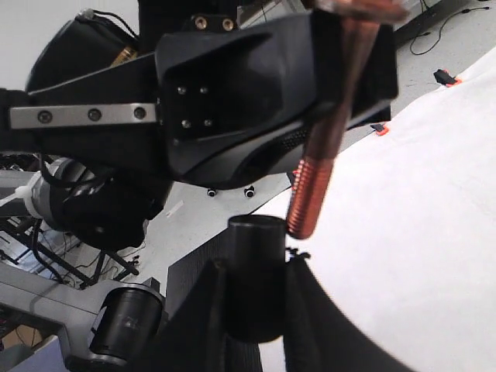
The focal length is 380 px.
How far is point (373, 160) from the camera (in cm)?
58.4
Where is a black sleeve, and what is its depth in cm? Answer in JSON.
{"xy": [254, 287], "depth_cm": 10.3}
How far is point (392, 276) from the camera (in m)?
0.430
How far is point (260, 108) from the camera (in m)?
0.115
